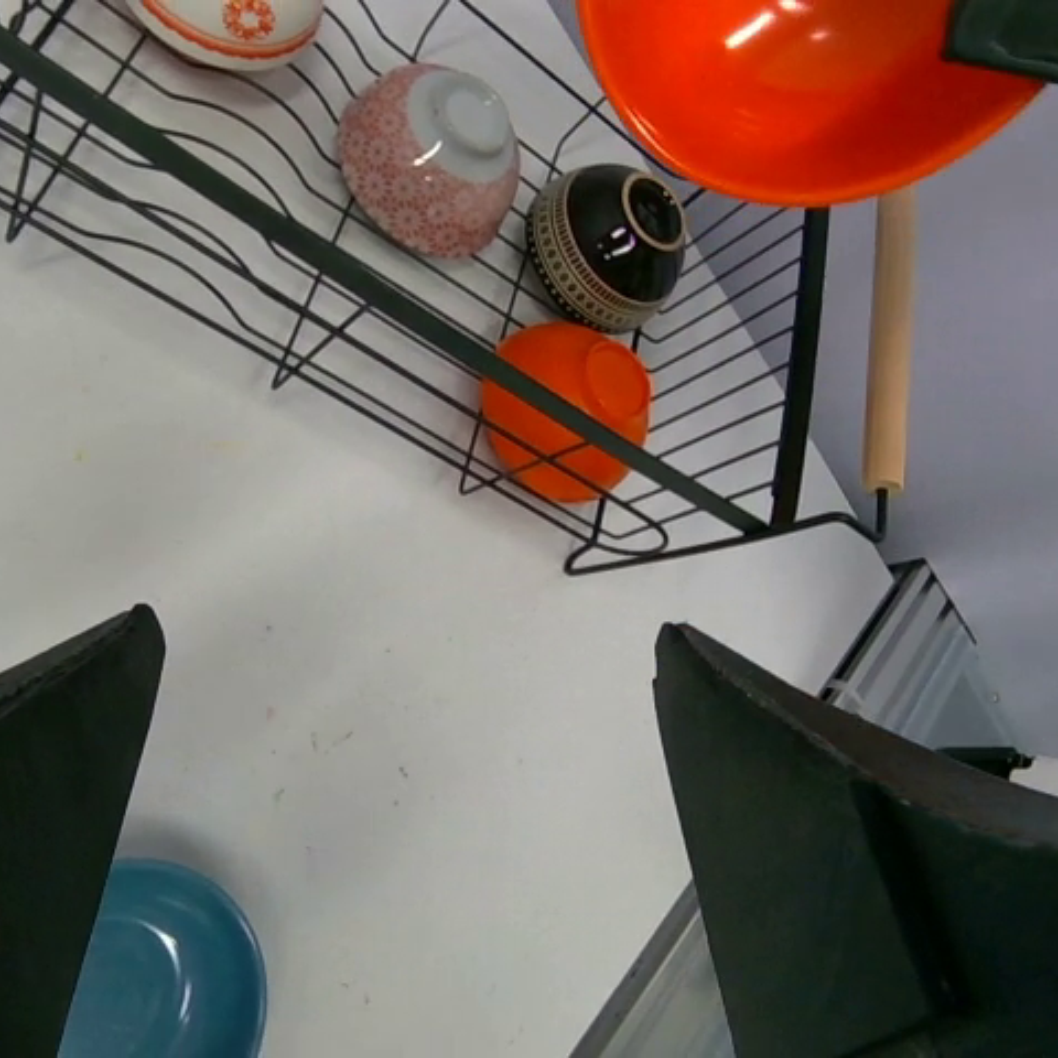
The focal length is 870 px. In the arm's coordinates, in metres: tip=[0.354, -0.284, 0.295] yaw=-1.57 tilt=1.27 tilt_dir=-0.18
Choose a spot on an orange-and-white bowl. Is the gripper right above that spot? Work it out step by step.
Orange-and-white bowl: at (234, 34)
Going straight down, the gripper lands at: (100, 753)
Error right in the picture ≈ 0.002 m
Error up in the picture ≈ 0.356 m
Picture right, in the arm's axes = (cos(yaw), sin(yaw)) = (cos(-1.57), sin(-1.57)) = (0.001, -1.000)
Picture up, in the arm's axes = (-sin(yaw), cos(yaw)) = (1.000, 0.001)
Move = error right · picture right + error up · picture up = 0.002 · (0.001, -1.000) + 0.356 · (1.000, 0.001) = (0.356, -0.002) m
Goal = tip + move = (0.354, -0.284) + (0.356, -0.002) = (0.710, -0.286) m
Distance to move = √(0.356² + (-0.002)²) = 0.356 m
Lined up (within 0.02 m)? 0.356 ≥ 0.02, so no
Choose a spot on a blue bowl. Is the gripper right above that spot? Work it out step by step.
Blue bowl: at (170, 986)
Going straight down, the gripper lands at: (100, 753)
Error right in the picture ≈ 0.041 m
Error up in the picture ≈ -0.093 m
Picture right, in the arm's axes = (cos(yaw), sin(yaw)) = (cos(-1.57), sin(-1.57)) = (0.001, -1.000)
Picture up, in the arm's axes = (-sin(yaw), cos(yaw)) = (1.000, 0.001)
Move = error right · picture right + error up · picture up = 0.041 · (0.001, -1.000) + (-0.093) · (1.000, 0.001) = (-0.093, -0.041) m
Goal = tip + move = (0.354, -0.284) + (-0.093, -0.041) = (0.261, -0.325) m
Distance to move = √((-0.093)² + (-0.041)²) = 0.102 m
Lined up (within 0.02 m)? 0.102 ≥ 0.02, so no
